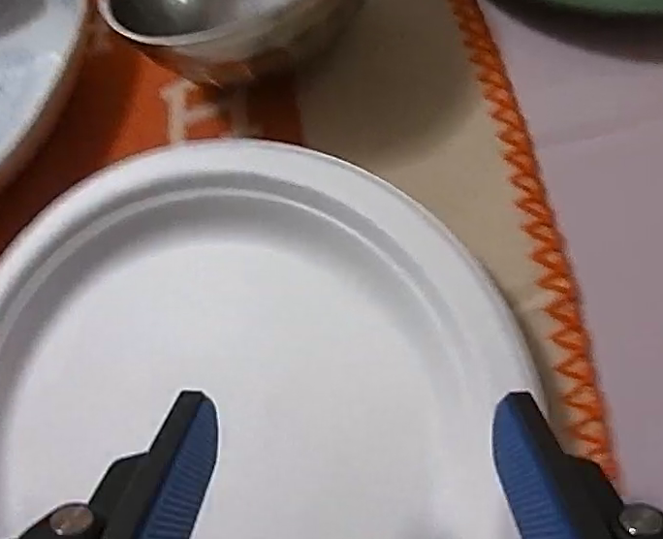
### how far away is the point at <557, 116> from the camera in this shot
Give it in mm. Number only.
199

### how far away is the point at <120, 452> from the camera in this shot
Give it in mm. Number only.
194

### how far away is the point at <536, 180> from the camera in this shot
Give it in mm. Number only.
192

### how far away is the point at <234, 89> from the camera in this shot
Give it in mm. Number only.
241

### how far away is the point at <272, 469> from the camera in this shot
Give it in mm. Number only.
179

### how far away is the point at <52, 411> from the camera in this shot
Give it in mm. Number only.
206

